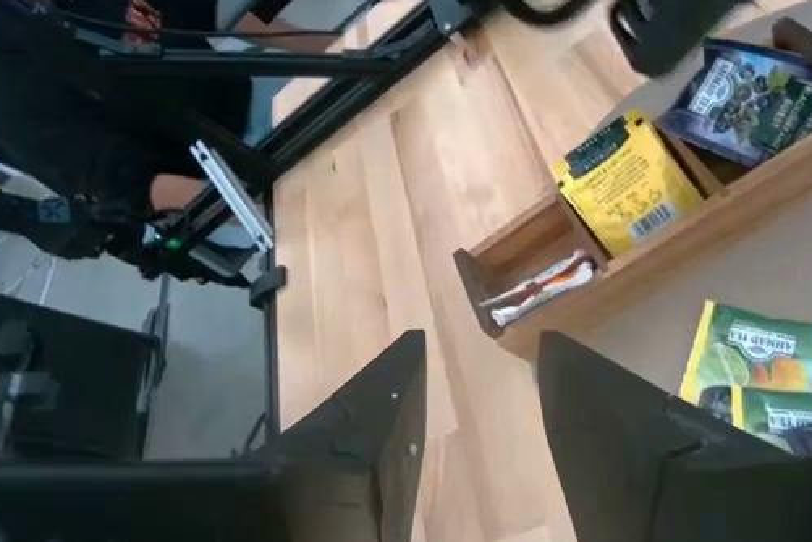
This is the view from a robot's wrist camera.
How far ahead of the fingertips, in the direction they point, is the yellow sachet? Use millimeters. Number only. 233
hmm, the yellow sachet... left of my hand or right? right
